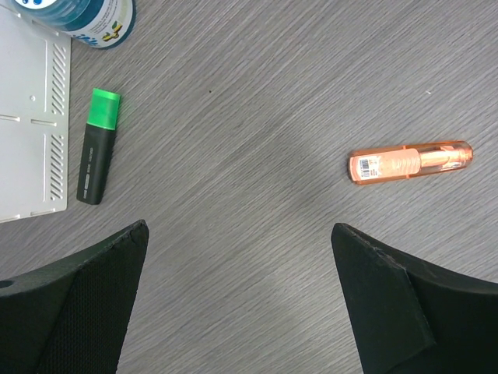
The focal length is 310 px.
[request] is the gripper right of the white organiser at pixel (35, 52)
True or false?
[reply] True
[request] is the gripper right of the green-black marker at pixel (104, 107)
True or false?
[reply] True
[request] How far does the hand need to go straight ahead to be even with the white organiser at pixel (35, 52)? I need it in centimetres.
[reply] 16.9
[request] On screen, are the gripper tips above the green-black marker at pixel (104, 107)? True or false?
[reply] False
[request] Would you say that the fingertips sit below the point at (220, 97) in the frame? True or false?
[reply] True
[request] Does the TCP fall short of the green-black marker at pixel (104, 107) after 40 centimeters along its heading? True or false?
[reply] False
